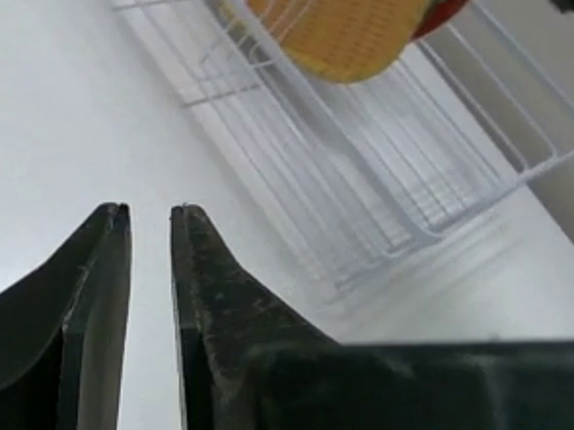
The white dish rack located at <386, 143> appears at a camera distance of 73.4 cm.
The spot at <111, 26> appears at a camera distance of 61.1 cm.
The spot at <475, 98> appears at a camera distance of 88.5 cm.
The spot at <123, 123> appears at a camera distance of 56.0 cm.
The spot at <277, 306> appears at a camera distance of 9.5 cm.
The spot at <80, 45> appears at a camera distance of 57.7 cm.
